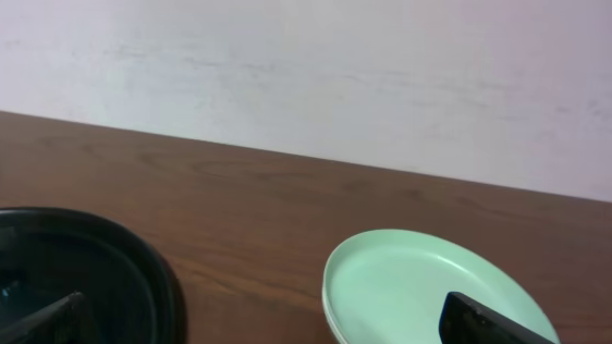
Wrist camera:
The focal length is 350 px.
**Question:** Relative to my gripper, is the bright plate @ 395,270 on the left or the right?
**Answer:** Right

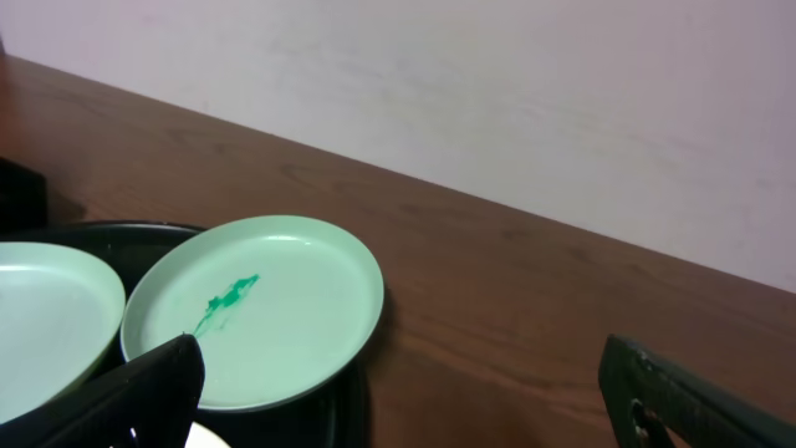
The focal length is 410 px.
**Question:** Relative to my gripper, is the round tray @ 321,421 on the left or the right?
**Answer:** Left

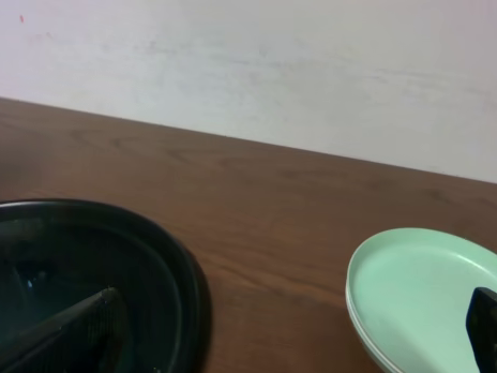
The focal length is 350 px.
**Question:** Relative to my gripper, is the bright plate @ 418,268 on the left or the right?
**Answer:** Right

